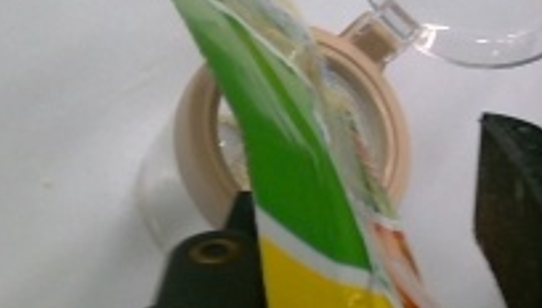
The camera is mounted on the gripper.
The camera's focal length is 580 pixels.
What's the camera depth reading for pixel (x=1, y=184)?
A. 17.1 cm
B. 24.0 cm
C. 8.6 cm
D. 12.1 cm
B

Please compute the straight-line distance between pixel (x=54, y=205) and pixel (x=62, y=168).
1.6 cm

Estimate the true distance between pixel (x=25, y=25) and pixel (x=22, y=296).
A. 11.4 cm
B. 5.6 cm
A

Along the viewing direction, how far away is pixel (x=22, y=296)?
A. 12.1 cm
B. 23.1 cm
B

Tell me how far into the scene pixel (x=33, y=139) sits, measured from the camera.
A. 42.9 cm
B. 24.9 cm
B

